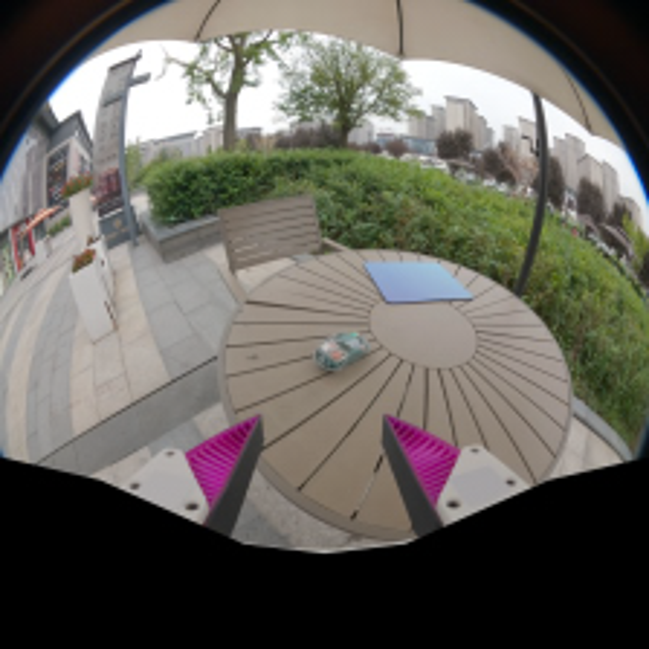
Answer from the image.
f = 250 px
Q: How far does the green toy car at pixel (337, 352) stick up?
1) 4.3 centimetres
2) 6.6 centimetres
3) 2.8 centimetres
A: 3
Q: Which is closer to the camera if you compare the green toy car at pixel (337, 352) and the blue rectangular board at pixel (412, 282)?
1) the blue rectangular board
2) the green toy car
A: 2
